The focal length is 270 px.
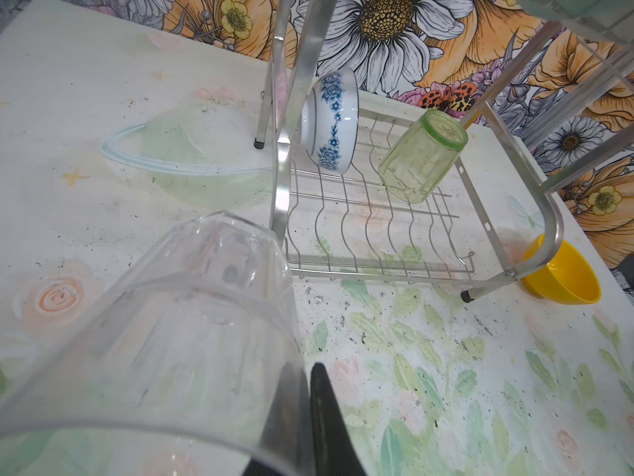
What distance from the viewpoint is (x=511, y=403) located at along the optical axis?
353 millimetres

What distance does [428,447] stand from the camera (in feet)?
0.956

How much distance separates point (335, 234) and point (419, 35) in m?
0.464

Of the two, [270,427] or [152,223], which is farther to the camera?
[152,223]

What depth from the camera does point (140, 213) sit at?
0.964 feet

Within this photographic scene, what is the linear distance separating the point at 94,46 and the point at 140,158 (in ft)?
0.744

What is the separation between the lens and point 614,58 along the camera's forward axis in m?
0.634

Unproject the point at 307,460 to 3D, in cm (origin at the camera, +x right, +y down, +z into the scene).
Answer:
(-0.2, 5.0, 6.6)

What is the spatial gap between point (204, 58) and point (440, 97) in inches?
22.06

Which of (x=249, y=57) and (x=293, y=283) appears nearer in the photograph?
(x=293, y=283)

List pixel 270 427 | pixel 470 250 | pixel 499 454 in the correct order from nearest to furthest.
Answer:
1. pixel 270 427
2. pixel 499 454
3. pixel 470 250

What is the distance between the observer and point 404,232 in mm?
431

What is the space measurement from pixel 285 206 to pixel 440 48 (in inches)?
23.73

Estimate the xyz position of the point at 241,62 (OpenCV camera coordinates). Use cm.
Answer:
(-14.6, -31.7, 50.0)

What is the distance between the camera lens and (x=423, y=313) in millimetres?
370

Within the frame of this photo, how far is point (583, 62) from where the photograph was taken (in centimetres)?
65.2

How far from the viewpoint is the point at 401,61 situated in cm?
59.4

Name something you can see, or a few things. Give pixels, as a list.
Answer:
- clear ribbed drinking glass (188,329)
- shiny steel wire dish rack (281,185)
